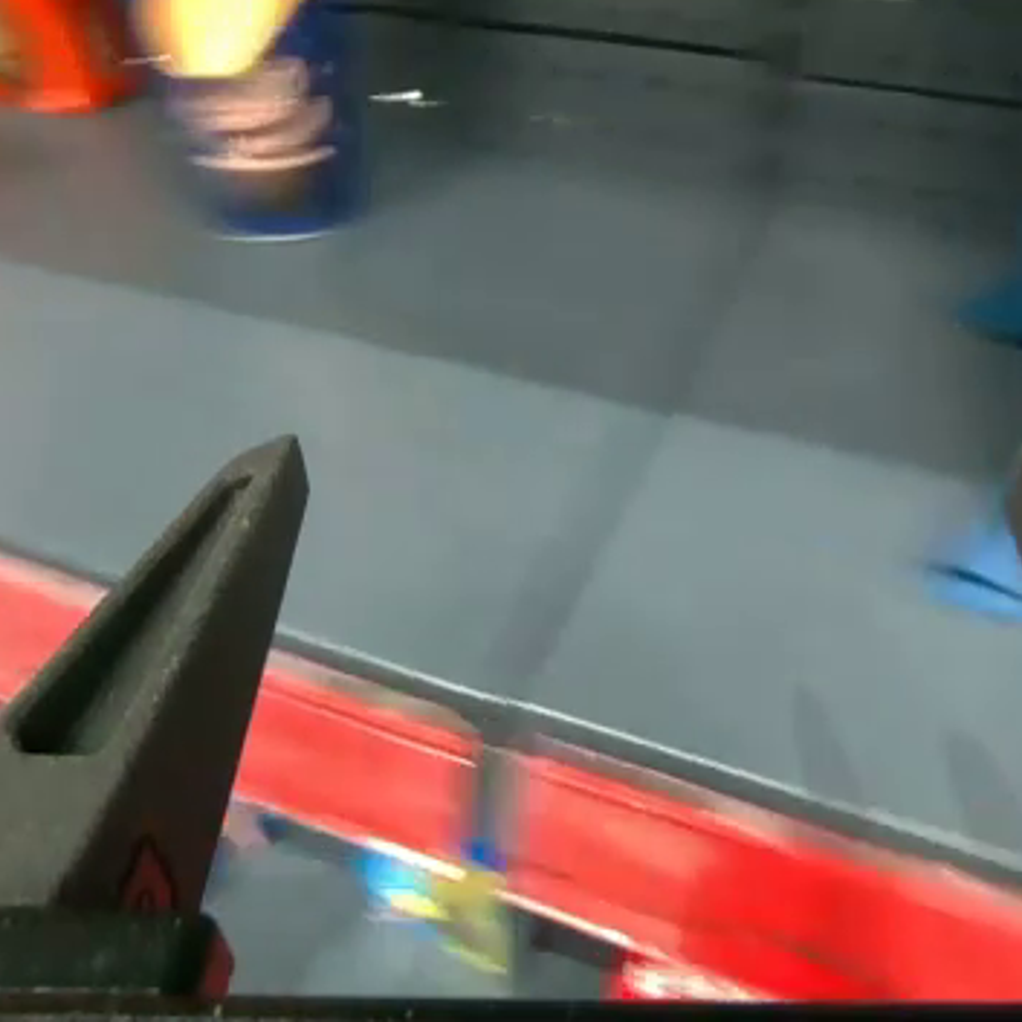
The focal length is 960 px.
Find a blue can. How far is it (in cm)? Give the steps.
Position in the image: (241, 36)
Edge pixels: (171, 116), (346, 90)
Span in pixels = √((346 − 171)² + (116 − 90)²) = 177 px
Actual span ≈ 6.9 cm
Distance = focal length × actual span / span in pixels = 960 × 6.9 / 177 = 37.4 cm
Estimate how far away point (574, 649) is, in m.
0.26
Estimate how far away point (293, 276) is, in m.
0.39
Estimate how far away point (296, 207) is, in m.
0.40
